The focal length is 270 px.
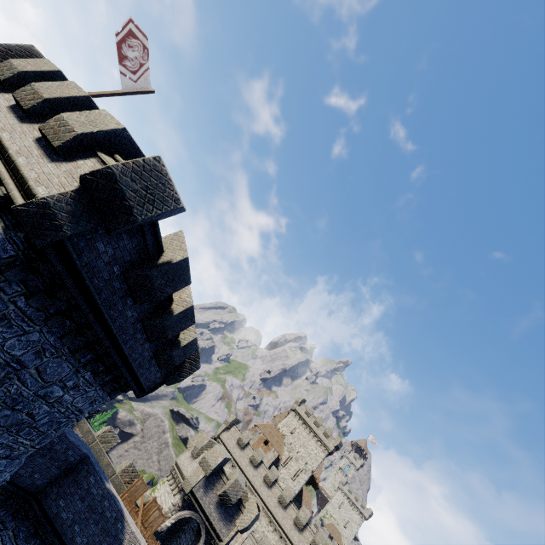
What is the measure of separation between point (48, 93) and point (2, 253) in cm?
556

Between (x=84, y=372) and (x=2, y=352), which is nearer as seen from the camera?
(x=2, y=352)

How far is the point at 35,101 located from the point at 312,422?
6089 cm

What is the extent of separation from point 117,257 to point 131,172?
230 centimetres

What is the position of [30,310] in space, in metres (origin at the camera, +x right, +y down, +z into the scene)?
(-6.23, 0.98, 7.01)

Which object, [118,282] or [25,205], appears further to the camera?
[118,282]

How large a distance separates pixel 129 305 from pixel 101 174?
4212mm

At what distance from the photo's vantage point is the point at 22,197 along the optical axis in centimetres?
595

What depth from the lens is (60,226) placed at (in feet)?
19.0

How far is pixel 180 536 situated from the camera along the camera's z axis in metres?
22.8

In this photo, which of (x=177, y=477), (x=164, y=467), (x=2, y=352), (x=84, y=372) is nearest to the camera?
(x=2, y=352)

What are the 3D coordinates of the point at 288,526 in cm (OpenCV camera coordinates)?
(204, 3288, 3525)

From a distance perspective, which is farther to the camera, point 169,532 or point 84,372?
point 169,532

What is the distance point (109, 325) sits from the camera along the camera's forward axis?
28.0ft

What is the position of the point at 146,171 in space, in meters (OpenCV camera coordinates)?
(-3.01, -2.40, 6.49)

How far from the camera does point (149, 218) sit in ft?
21.4

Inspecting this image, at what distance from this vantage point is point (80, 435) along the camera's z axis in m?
18.7

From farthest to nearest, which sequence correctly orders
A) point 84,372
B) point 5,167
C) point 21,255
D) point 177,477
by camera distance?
point 177,477 > point 84,372 > point 5,167 > point 21,255

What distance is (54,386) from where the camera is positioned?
9344mm

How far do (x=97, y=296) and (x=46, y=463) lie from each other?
511 inches

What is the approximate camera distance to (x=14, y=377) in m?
7.97

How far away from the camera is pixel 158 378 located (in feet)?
43.2

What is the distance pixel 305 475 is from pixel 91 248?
5792 cm
